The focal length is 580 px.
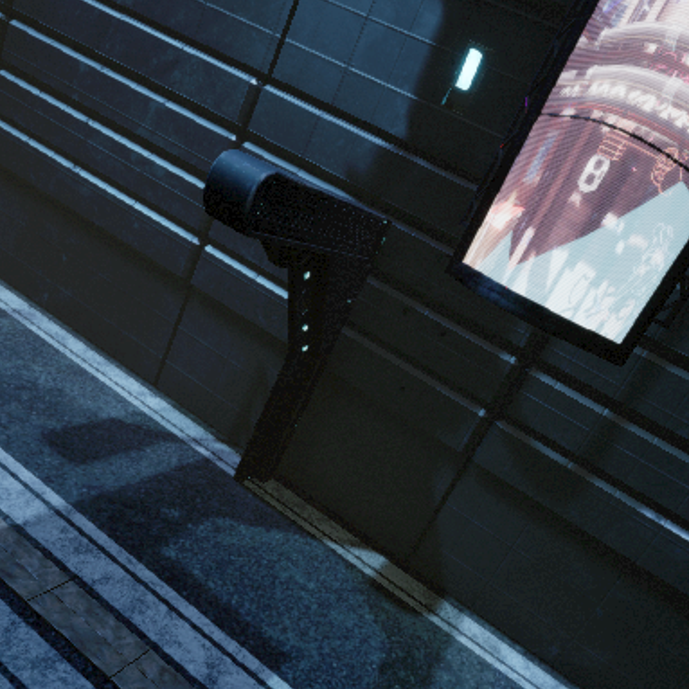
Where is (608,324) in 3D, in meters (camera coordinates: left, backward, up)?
(-3.74, -8.05, 0.25)

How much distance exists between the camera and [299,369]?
9.47 meters

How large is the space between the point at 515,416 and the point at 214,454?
529cm

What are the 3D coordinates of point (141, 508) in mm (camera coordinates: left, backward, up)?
(2868, -8065, -2346)

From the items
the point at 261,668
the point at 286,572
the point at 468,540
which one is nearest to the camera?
the point at 261,668

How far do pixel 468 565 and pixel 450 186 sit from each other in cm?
596

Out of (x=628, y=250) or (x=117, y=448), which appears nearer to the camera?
(x=628, y=250)

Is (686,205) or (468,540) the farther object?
(468,540)

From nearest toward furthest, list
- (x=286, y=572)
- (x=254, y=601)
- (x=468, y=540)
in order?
(x=254, y=601), (x=286, y=572), (x=468, y=540)

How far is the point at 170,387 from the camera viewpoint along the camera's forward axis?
1144cm

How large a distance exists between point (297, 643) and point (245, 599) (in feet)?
2.90

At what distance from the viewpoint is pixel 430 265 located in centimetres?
890

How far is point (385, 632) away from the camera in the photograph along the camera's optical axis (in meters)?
7.74

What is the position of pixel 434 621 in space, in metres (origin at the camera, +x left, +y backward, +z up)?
(-1.40, -8.43, -4.30)

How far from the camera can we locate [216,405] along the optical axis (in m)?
11.0

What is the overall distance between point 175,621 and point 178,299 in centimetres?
635

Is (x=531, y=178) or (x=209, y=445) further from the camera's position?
(x=209, y=445)

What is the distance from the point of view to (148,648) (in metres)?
5.94

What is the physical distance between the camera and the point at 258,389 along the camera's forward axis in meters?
10.6

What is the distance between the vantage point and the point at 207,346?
11.0 m

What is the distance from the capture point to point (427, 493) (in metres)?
9.28

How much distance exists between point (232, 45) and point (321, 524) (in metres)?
8.24

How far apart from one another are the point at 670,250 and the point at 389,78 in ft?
15.9
